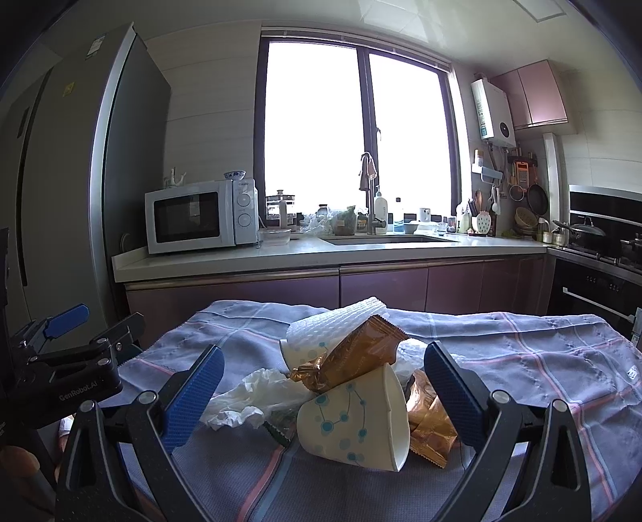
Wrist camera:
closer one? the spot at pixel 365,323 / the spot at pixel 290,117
The spot at pixel 365,323.
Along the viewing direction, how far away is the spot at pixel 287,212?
1116 millimeters.
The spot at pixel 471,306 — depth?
981 millimeters.
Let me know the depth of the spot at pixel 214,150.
1109 millimeters.
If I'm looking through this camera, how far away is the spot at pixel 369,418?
161 millimeters.
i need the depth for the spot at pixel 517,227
1548 millimeters.
